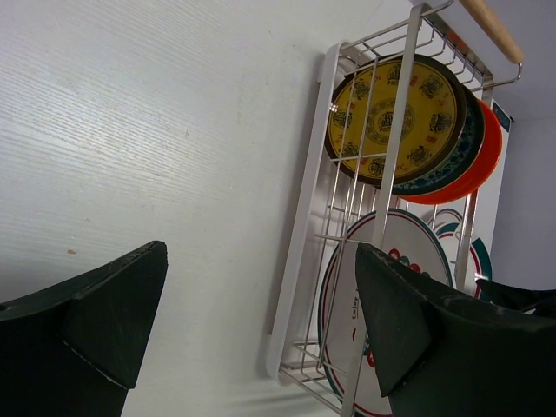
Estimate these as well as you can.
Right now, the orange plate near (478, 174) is 346 mm from the gripper tips.
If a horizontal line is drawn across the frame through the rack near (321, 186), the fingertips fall below it.
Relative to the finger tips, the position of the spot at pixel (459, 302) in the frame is lower.
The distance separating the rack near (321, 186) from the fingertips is 306 mm.
